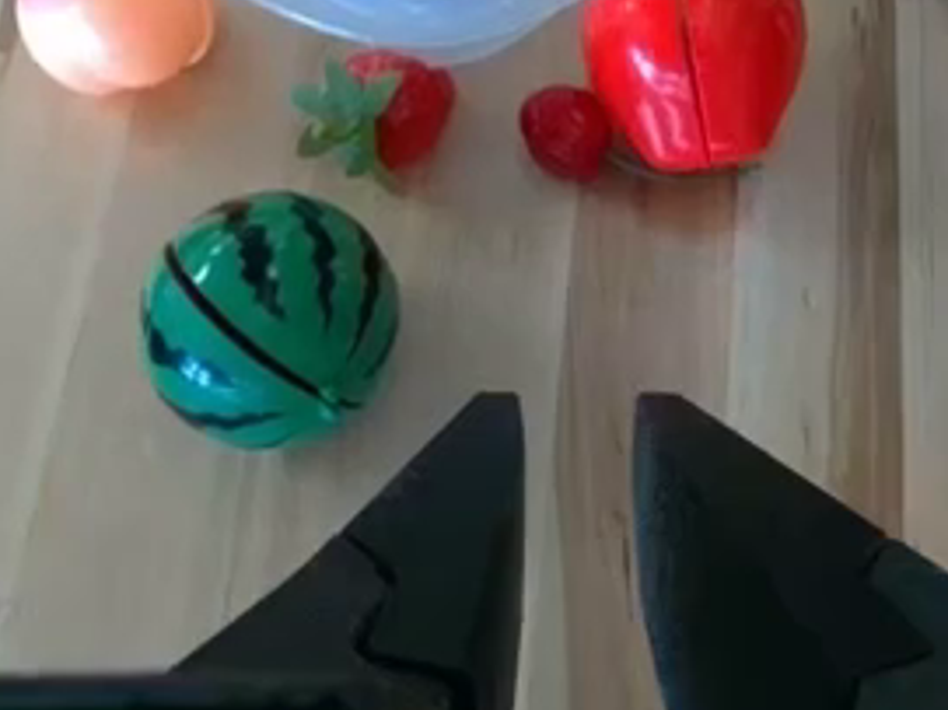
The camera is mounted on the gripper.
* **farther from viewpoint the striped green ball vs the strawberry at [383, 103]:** the strawberry
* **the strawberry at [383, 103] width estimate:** 4.0 centimeters
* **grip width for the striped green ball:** 5.8 centimeters
